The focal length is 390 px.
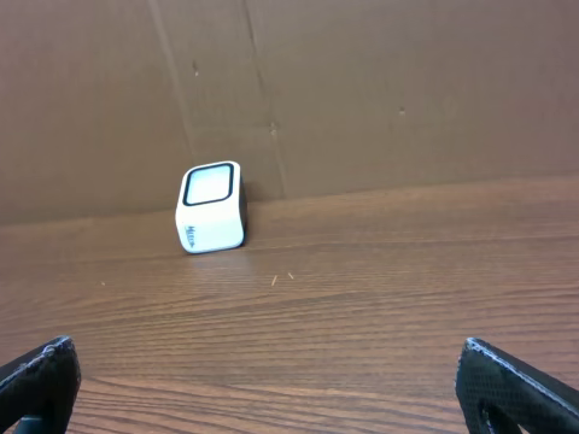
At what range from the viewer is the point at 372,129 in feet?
1.94

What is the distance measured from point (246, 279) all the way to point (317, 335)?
0.441 ft

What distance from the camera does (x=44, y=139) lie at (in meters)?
0.71

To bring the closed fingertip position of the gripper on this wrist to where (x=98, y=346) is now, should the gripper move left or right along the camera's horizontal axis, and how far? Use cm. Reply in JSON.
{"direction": "left", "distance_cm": 19.6}

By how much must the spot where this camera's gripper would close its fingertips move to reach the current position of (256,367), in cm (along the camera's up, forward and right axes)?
(-9.7, 24.7, -2.3)

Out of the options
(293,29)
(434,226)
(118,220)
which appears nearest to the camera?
(434,226)

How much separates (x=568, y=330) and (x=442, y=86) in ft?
1.16

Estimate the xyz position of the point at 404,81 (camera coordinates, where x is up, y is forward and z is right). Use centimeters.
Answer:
(18.9, 55.4, 16.0)

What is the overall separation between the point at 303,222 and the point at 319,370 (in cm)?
27.4

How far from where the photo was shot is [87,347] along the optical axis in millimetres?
400

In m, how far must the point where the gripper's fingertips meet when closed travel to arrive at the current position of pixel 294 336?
0.28

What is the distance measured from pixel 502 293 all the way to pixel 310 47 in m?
0.40

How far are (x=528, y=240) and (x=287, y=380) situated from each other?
30.6cm

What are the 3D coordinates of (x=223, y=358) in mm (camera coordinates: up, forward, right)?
(-130, 356, -61)

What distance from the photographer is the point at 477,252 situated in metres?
0.44

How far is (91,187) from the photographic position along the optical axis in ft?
2.42

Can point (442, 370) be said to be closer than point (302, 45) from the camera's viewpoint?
Yes

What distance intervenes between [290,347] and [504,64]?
457 millimetres

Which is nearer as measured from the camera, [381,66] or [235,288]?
[235,288]

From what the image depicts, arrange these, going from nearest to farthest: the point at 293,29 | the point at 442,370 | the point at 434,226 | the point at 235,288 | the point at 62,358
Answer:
the point at 62,358
the point at 442,370
the point at 235,288
the point at 434,226
the point at 293,29

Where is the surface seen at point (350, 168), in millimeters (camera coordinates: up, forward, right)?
(77, 624, 95)

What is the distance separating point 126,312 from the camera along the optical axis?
1.459ft

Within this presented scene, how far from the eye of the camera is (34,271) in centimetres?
58.8

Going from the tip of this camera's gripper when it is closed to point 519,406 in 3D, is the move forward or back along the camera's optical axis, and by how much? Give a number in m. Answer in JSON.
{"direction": "back", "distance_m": 0.020}

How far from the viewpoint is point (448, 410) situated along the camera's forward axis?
0.909 feet

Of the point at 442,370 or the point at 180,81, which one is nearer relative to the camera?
the point at 442,370

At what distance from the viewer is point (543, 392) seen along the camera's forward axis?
0.07 metres
